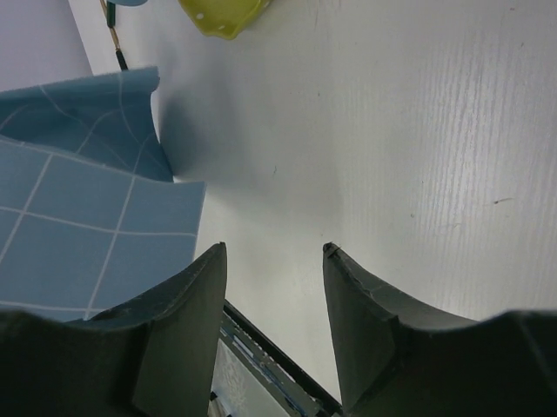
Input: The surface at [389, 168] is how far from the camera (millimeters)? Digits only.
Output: 245
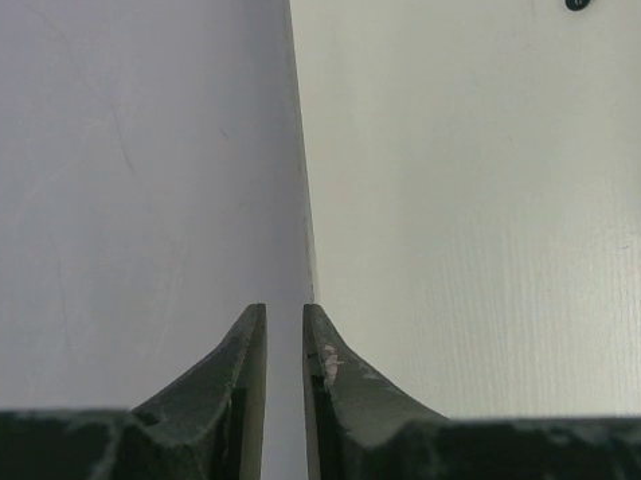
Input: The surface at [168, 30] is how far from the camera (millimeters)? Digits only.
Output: 441
